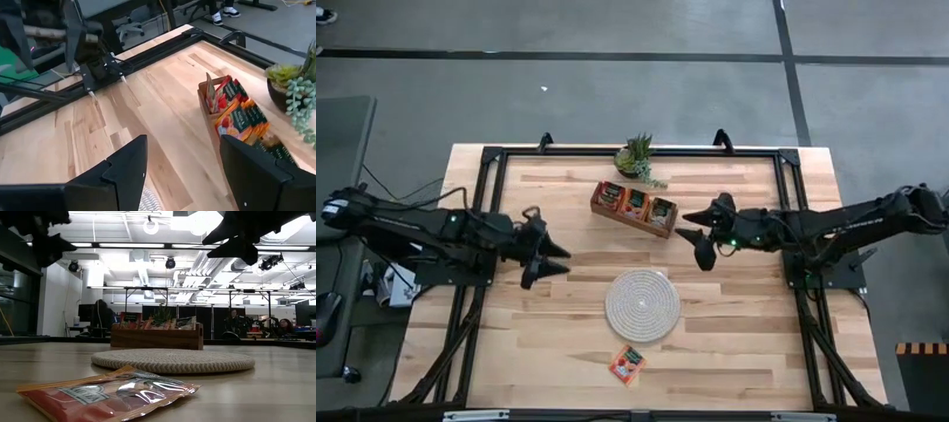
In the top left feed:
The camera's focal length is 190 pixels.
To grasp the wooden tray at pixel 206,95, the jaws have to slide right.
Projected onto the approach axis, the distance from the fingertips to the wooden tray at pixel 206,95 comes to 0.29 meters.
